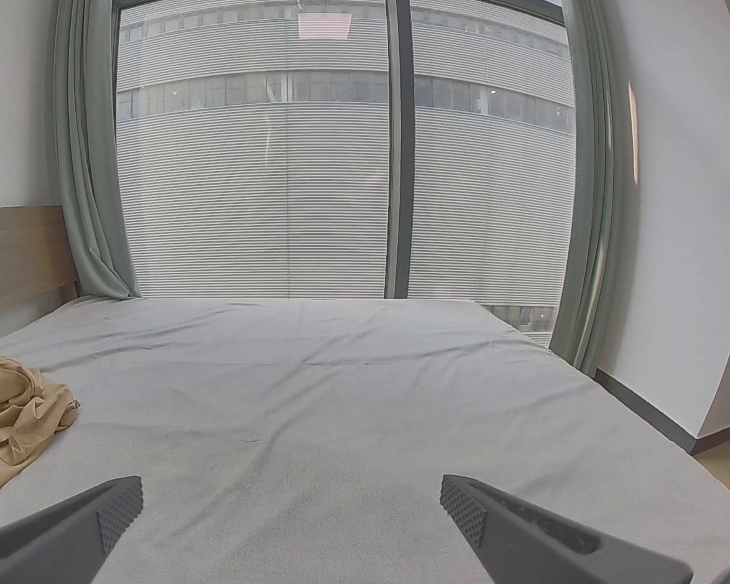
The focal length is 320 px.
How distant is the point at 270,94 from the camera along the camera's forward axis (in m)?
1.364

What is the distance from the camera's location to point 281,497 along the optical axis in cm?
37.4

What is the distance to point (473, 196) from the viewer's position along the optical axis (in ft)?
5.004

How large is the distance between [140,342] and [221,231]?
78.4cm

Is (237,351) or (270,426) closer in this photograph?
(270,426)

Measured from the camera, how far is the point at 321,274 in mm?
1572

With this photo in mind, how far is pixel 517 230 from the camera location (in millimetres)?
1598

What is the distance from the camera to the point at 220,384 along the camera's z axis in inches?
25.19

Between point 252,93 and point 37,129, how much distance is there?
3.482 ft

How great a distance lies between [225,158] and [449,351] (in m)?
1.284

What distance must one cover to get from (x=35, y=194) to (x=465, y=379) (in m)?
1.852

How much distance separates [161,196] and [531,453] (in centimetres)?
170.5

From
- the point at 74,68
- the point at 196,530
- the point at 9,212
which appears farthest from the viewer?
the point at 74,68

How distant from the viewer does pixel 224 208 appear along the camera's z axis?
4.679 feet

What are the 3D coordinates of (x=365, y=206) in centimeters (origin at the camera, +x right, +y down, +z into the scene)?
(0.8, -41.3, 155.6)

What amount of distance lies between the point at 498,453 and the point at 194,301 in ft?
4.153

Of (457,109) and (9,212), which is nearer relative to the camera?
(9,212)

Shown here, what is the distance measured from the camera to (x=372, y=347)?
924 mm

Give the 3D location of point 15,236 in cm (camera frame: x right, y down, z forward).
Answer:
(-136.7, -26.6, 80.8)

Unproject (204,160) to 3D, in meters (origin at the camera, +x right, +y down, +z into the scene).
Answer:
(-0.737, -0.647, 1.364)

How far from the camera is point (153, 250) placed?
4.525 feet

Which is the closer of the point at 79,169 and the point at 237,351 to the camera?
the point at 237,351

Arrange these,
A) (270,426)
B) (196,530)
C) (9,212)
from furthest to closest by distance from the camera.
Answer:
(9,212) > (270,426) > (196,530)
